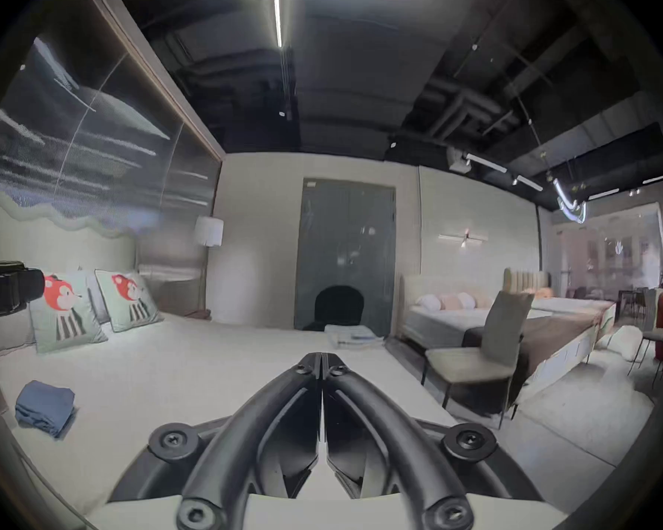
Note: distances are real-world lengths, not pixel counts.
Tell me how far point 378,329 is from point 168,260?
2.986m

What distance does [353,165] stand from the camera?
3.129 m

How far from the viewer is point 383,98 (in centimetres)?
179.3

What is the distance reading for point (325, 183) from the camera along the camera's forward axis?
10.092 feet

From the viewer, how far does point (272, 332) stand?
1273 millimetres

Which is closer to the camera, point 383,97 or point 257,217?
point 383,97

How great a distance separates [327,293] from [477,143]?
14.274ft

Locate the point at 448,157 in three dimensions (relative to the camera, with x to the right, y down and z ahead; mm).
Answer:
(2240, -2040, 3309)

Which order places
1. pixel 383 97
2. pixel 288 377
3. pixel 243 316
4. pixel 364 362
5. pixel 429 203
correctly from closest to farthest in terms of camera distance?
pixel 288 377
pixel 364 362
pixel 383 97
pixel 243 316
pixel 429 203

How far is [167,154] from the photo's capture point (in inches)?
62.74

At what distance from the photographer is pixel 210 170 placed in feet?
8.679

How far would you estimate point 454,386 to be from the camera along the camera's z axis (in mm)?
833

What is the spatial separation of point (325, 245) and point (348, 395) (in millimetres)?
2987

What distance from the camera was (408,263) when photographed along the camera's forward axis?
3142mm

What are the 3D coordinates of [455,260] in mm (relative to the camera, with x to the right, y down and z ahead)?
(2101, -76, 3199)

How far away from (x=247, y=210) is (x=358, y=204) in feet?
5.494

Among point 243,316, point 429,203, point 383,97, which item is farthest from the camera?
point 429,203

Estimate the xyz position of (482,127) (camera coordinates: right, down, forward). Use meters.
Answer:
(2.838, -2.560, 2.706)

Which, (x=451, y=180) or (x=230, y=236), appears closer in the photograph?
(x=230, y=236)

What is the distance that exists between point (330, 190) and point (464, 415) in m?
3.144

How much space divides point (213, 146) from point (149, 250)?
1859 mm

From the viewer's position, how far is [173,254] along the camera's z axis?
1.978 m
